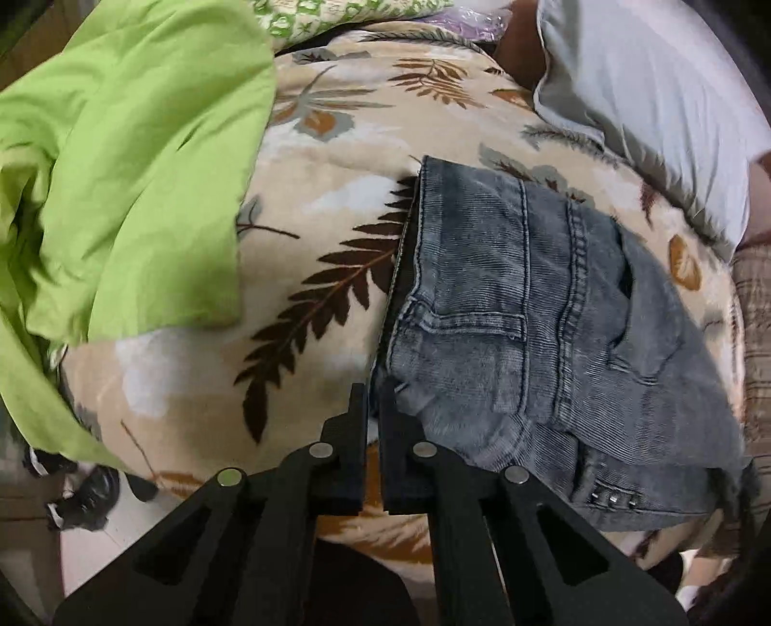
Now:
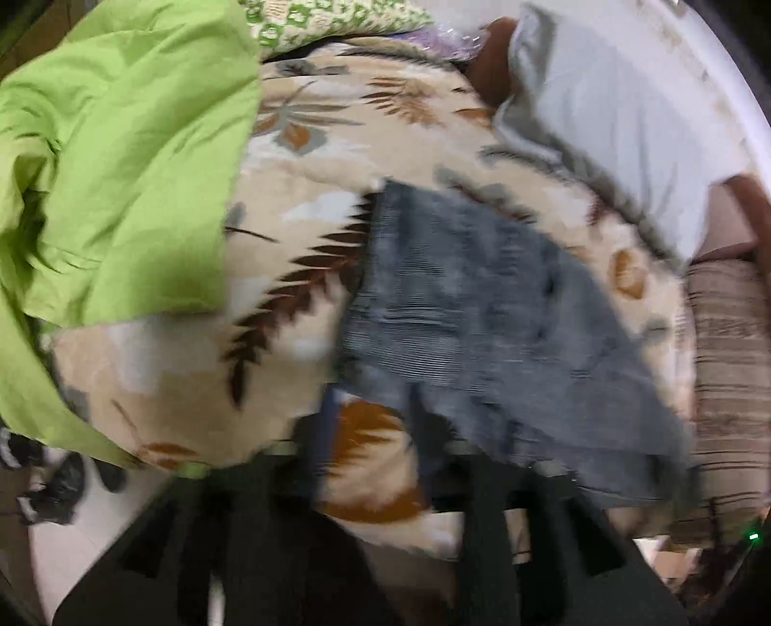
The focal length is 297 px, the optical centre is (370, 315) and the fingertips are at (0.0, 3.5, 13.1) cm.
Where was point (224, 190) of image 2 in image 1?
[236, 184]
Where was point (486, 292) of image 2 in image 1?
[553, 290]
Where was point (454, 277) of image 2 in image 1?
[513, 272]
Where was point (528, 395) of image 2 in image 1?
[600, 413]
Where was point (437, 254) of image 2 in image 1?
[491, 244]
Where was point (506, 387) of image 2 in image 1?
[578, 407]
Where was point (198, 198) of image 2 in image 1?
[207, 194]
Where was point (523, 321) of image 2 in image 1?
[596, 324]
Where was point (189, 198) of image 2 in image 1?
[197, 195]
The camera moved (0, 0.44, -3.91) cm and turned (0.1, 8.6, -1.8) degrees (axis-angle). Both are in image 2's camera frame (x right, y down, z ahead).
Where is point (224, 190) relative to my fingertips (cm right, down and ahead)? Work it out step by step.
In image 1: (236, 184)
Lens distortion: too large to triangulate
Estimated depth ≈ 20.5 cm
Right of the camera ≈ -11.9 cm
Down from the camera ≈ -10.1 cm
From the fingertips = (right, down, depth) - fingertips = (-11.9, -10.1, 20.5) - (0.0, 3.5, 13.1) = (-11.9, -13.6, 7.4) cm
Would the fingertips close on that exact spot? no
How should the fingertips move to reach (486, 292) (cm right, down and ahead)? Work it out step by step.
In image 1: (553, 290)
Lens distortion: too large to triangulate
Estimated depth ≈ 20.0 cm
Right of the camera ≈ 8.3 cm
Down from the camera ≈ -1.6 cm
From the fingertips = (right, down, depth) - fingertips = (8.3, -1.6, 20.0) - (0.0, 3.5, 13.1) = (8.3, -5.1, 6.9) cm
Would the fingertips close on that exact spot? no
